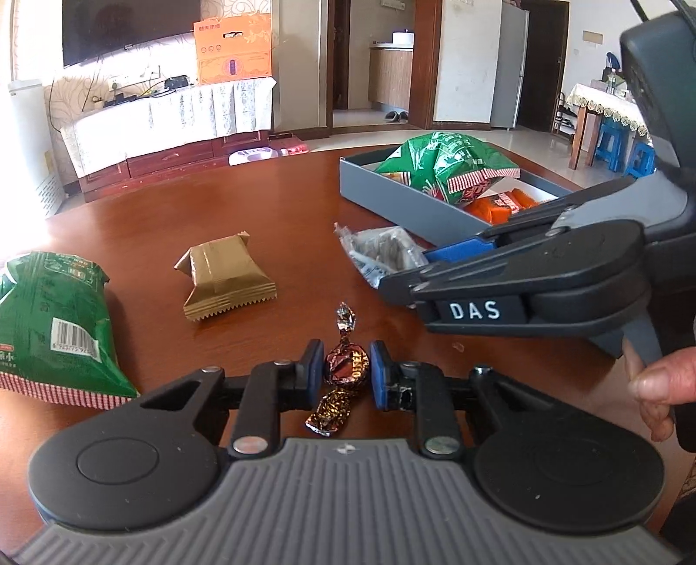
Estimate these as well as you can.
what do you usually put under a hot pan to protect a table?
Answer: a trivet or heat mat
Report the depth value at the gold packet at [224, 278]. Give it in cm. A rough figure will do.
Answer: About 19cm.
Report the depth value at the grey tray at [392, 198]. Give it in cm. A rough figure will do.
Answer: About 27cm.
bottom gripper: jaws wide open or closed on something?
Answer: closed on something
How much distance separates the camera from the surface at [299, 430] in cm? A rough figure will do.
Answer: About 13cm.
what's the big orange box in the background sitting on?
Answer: the cloth-covered cabinet
Say how far the grey tray at [392, 198] is from the gold packet at [224, 278]. Give it in cm. A rough figure will do.
Answer: About 16cm.
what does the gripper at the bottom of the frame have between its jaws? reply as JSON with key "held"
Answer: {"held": "shiny brown and gold wrapped candy"}
